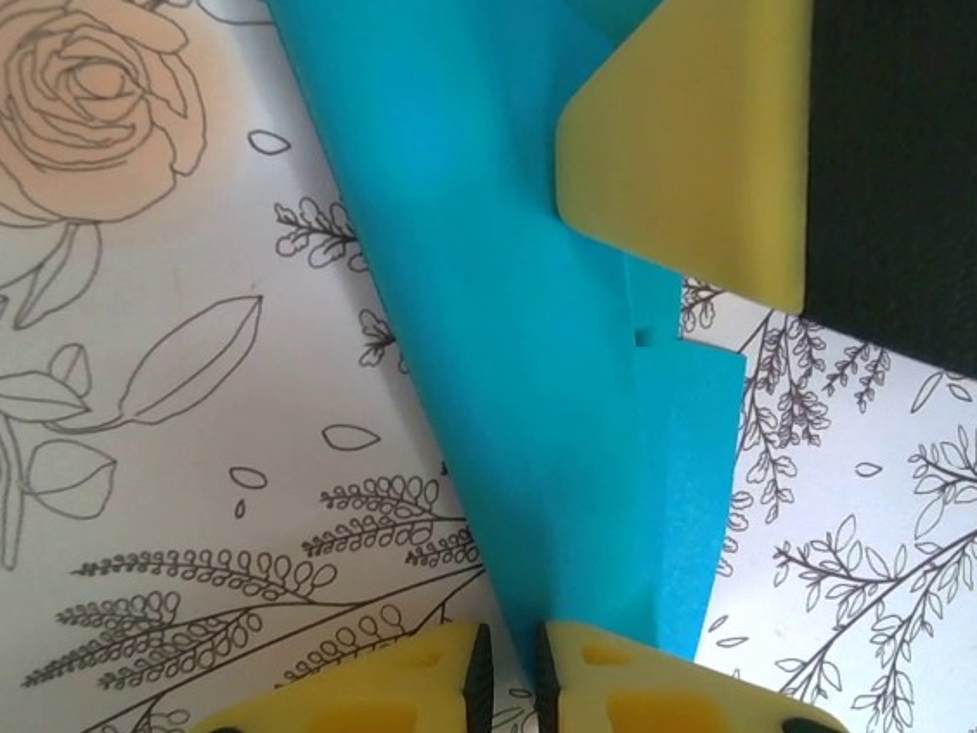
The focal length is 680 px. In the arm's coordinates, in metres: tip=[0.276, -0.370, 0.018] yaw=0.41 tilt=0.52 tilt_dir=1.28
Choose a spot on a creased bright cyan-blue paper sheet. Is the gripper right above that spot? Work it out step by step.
Creased bright cyan-blue paper sheet: at (437, 89)
Where the gripper would land: (510, 647)
Offset right in the image ≈ -0.011 m
Offset up in the image ≈ 0.073 m
Image right, in the arm's axes = (cos(yaw), sin(yaw)) = (cos(0.41), sin(0.41)) = (0.917, 0.399)
Image up, in the arm's axes = (-sin(yaw), cos(yaw)) = (-0.399, 0.917)
Move = offset right * image right + offset up * image up = -0.011 * (0.917, 0.399) + 0.073 * (-0.399, 0.917) = (-0.039, 0.063) m
Goal = tip + move = (0.276, -0.370) + (-0.039, 0.063) = (0.237, -0.307) m
Distance to move = sqrt((-0.039)^2 + 0.063^2) = 0.074 m
Lined up (within 0.02 m)? 0.074 >= 0.02, so no
